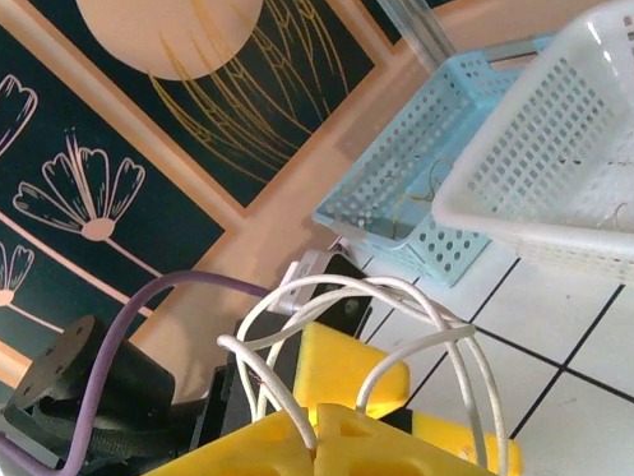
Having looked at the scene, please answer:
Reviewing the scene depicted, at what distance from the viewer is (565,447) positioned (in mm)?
331

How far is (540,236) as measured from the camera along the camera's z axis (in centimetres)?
32.5

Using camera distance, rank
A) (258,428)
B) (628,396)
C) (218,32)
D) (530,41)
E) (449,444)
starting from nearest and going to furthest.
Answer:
(258,428) < (449,444) < (628,396) < (530,41) < (218,32)

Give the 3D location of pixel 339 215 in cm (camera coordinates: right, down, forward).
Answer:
(2.9, -2.9, 65.3)

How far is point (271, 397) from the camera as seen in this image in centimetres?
16.2

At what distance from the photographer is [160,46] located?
2.191ft

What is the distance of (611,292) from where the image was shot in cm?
38.5

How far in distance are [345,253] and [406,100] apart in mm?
311

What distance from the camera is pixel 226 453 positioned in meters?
0.072

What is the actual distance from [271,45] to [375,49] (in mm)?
174

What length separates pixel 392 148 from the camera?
0.669 m

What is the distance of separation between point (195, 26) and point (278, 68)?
0.424 feet

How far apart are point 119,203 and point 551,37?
0.557m

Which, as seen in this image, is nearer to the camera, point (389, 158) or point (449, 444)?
point (449, 444)

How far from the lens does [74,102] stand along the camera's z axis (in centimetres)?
63.5

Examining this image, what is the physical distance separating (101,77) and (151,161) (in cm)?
12.2

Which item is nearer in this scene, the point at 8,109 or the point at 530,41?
the point at 530,41

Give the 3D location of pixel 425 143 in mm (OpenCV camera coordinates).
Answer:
(146, -127, 686)

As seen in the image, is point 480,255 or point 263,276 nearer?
point 480,255

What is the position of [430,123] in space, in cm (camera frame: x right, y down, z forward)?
(15.2, -15.4, 68.5)

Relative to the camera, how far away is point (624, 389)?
33.1cm

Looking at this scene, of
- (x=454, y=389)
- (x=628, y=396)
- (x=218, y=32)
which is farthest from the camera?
(x=218, y=32)
